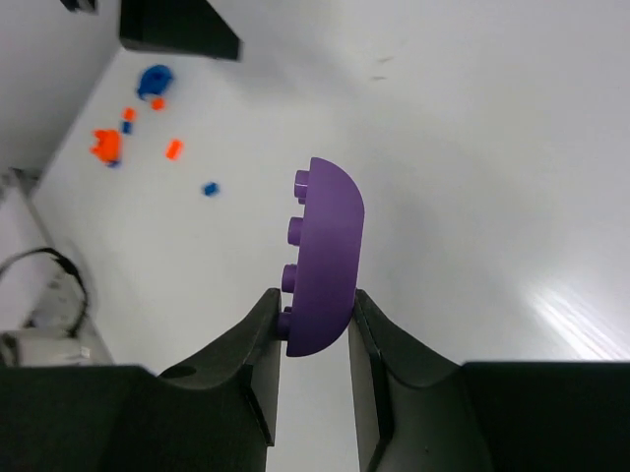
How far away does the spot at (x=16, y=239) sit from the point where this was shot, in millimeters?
Roughly 605 mm.

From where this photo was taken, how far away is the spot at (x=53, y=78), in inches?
23.1 in, roughly.

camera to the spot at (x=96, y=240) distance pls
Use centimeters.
It's 52.8 cm away.

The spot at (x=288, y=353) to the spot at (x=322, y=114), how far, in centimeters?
About 30.3 cm, straight-line.

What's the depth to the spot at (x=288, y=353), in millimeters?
The camera is 125 mm from the spot at (x=288, y=353).

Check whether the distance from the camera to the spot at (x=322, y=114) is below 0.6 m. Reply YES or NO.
YES

